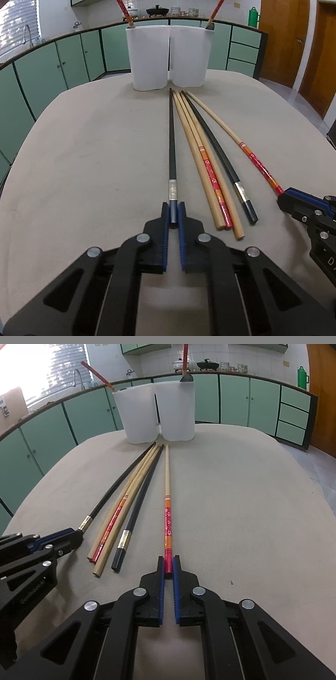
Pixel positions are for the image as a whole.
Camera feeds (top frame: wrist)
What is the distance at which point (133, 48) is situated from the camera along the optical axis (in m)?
0.193

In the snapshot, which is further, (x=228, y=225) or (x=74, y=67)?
(x=74, y=67)

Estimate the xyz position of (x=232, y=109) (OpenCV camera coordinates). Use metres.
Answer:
(0.101, -0.093, 0.224)

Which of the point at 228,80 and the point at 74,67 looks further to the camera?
the point at 74,67

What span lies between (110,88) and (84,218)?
0.269m

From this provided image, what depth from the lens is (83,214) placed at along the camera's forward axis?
122mm

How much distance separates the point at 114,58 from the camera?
171.8cm

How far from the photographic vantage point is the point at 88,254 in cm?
6.5

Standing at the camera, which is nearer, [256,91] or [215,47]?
[256,91]

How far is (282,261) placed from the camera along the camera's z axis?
0.088 m

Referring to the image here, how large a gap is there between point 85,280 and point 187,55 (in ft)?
0.993

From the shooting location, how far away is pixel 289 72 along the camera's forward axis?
68.11 inches

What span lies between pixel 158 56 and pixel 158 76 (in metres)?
0.039

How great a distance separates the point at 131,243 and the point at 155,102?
213mm

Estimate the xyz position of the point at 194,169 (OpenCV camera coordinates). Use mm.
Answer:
(25, 1, 151)

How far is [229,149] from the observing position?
0.168m

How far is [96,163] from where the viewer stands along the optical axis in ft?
0.520
